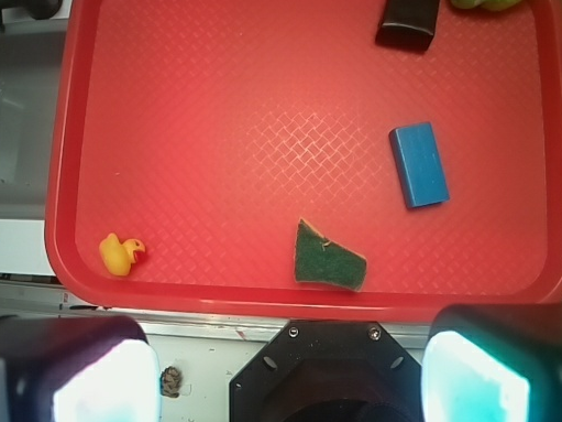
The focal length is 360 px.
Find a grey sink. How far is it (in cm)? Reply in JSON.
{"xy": [0, 125], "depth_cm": 32.2}
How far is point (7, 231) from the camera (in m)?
0.305
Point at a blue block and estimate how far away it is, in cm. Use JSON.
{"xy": [419, 164], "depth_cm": 28.4}
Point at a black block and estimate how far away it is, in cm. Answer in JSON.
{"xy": [408, 14], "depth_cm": 29.3}
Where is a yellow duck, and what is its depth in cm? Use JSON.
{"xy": [119, 256], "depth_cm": 27.1}
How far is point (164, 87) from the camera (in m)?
0.305
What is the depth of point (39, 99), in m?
0.323
